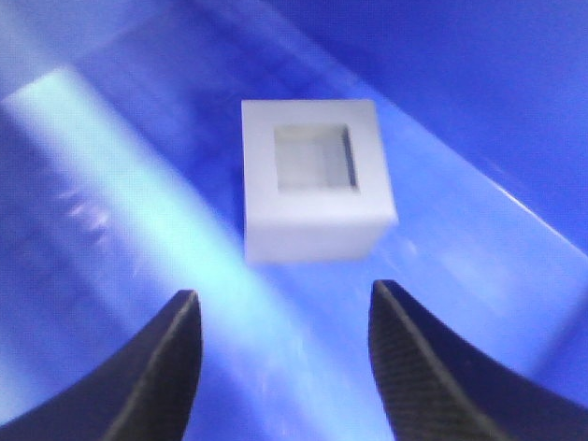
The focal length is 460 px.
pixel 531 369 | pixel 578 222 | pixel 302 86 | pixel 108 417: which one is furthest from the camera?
pixel 302 86

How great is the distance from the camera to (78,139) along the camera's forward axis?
0.37m

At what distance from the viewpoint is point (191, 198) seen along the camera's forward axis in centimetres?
35.4

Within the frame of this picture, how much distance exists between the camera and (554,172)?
33.6cm

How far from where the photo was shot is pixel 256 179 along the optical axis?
0.27m

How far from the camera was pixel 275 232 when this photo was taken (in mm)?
285

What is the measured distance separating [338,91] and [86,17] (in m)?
0.22

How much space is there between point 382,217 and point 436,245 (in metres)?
0.10

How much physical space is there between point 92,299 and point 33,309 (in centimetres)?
3.6

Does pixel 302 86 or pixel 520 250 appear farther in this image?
pixel 302 86

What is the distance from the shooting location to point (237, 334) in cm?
31.1

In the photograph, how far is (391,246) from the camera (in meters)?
0.35

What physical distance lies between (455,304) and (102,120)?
313 mm

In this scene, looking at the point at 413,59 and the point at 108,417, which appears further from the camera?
the point at 413,59

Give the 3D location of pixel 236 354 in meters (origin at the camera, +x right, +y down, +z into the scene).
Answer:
(-0.038, 0.088, 0.306)

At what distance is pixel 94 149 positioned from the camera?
0.36m

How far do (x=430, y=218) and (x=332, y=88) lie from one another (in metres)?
0.15

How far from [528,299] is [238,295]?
20.8 cm

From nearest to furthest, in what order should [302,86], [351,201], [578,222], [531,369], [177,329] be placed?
1. [177,329]
2. [351,201]
3. [531,369]
4. [578,222]
5. [302,86]

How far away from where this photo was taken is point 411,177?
1.235ft

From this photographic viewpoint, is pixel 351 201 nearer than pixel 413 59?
Yes

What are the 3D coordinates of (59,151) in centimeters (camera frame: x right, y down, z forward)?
(-18.7, -5.5, 36.0)

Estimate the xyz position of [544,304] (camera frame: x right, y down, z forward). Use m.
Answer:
(0.180, 0.060, 0.340)
